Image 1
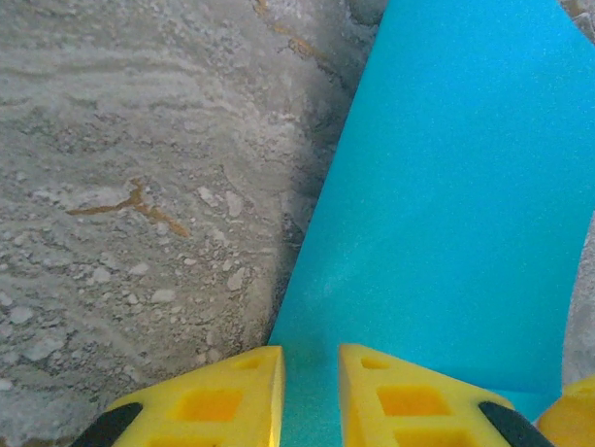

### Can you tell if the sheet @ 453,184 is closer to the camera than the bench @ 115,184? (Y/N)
N

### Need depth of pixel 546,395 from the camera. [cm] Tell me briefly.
Its depth is about 12.9cm.

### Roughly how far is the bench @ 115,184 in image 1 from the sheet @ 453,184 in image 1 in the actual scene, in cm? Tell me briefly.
8.4cm or so.

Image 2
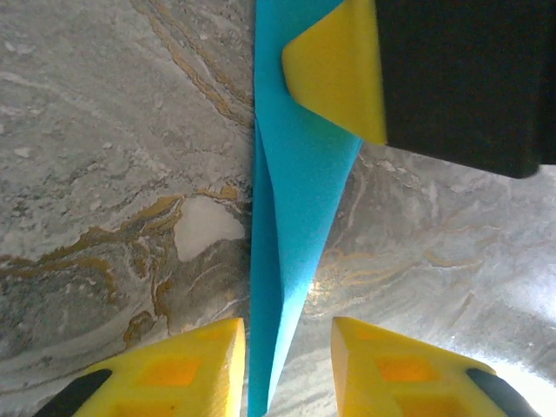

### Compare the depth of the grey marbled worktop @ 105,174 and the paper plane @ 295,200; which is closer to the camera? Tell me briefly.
The grey marbled worktop is nearer.

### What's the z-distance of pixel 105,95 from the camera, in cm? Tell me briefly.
Looks like 8.4cm.

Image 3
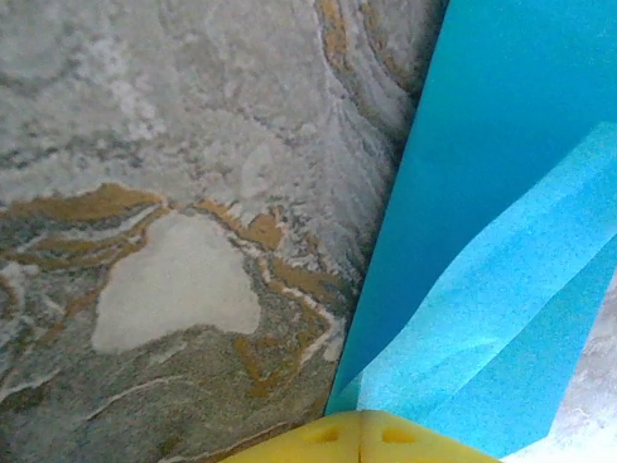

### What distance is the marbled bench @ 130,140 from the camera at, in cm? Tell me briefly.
That's 5.3cm.

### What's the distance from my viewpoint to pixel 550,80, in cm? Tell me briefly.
Looks like 8.7cm.

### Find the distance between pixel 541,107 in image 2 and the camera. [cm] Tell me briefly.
6.9cm or so.

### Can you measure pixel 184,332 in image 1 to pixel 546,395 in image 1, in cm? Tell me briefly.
It's about 12.5cm.

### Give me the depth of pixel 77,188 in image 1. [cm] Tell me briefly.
Depth: 7.0cm.

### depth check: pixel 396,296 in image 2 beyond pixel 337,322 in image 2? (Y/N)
Y

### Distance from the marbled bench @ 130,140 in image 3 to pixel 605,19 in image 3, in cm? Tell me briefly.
I get 9.0cm.

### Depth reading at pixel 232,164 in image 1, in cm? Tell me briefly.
It's about 8.1cm away.

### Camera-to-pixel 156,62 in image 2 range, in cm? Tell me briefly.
8.9cm.

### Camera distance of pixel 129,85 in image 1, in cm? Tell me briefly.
Depth: 7.0cm.

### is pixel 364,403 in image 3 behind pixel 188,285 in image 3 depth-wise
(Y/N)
Y

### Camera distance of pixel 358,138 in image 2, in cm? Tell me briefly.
Looks like 12.4cm.

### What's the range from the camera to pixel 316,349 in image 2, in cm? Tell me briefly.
About 13.1cm from the camera.

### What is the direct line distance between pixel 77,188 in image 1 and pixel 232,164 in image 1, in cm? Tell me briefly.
roughly 2.9cm

